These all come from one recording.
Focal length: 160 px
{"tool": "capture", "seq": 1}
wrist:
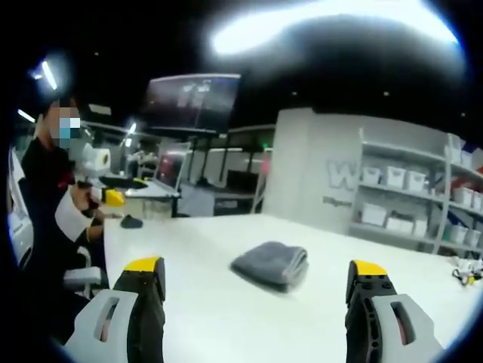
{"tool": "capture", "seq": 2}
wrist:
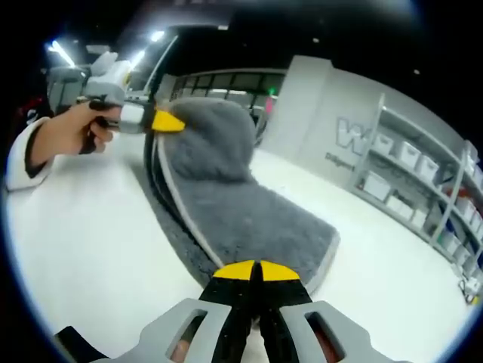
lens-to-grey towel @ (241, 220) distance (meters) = 0.166
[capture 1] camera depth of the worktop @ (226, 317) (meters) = 0.222
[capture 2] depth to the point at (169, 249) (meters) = 0.121
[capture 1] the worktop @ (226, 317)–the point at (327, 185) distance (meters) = 2.768
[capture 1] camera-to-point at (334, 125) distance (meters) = 2.558
